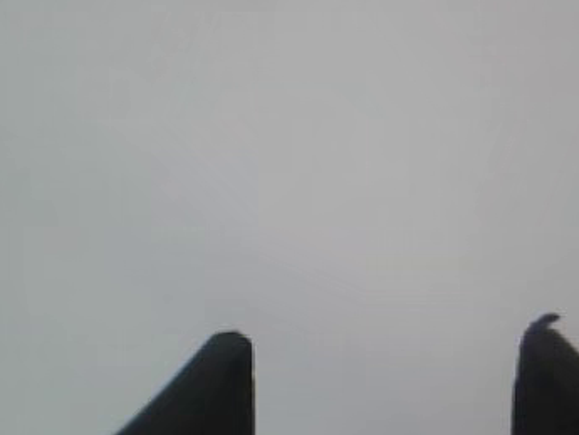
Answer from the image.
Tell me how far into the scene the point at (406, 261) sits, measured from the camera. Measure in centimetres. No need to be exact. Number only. 36
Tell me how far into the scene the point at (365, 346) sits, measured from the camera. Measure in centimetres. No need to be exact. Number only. 37
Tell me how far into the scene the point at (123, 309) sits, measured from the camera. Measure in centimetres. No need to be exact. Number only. 40
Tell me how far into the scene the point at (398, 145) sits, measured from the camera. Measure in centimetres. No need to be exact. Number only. 37
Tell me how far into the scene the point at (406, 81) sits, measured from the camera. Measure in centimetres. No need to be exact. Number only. 37
